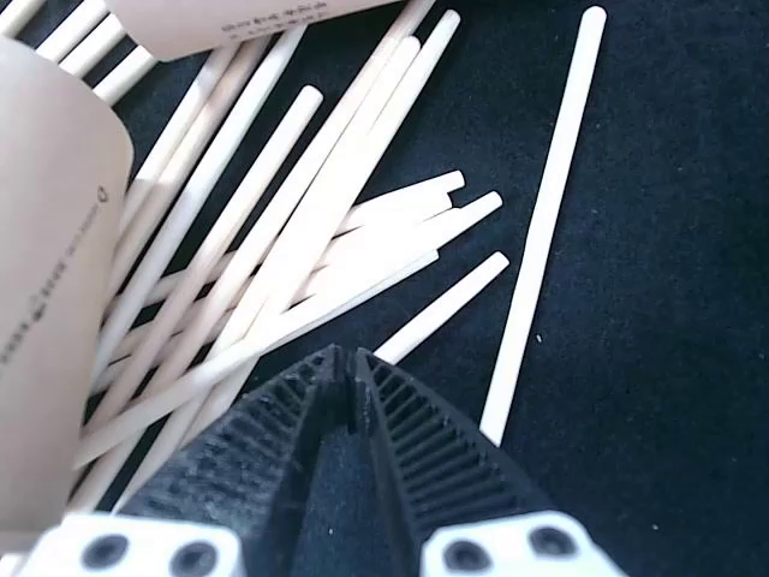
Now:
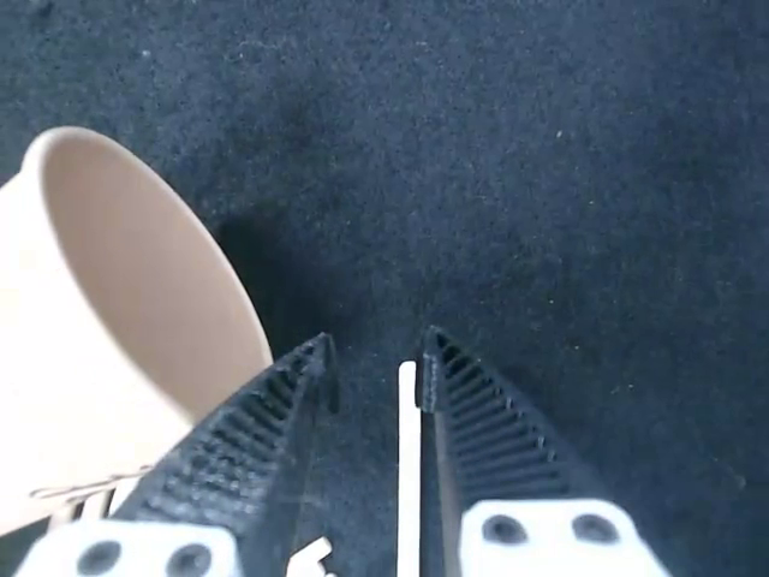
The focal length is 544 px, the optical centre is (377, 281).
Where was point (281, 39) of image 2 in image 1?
out of view
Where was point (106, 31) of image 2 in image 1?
out of view
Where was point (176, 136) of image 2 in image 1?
out of view
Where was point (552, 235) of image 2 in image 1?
out of view
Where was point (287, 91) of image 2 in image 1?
out of view
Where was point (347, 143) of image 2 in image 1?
out of view
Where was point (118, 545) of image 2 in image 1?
on the gripper
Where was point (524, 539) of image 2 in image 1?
on the gripper
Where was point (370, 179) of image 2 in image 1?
out of view
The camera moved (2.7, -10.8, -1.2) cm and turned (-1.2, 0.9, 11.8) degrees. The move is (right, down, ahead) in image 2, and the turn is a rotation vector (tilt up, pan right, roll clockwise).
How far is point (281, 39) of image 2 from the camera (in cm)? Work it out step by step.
Match in image 1: out of view, so can't triangulate
Depth by eye ≈ 15.9 cm
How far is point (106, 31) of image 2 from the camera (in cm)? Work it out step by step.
Match in image 1: out of view, so can't triangulate
Depth by eye ≈ 16.3 cm
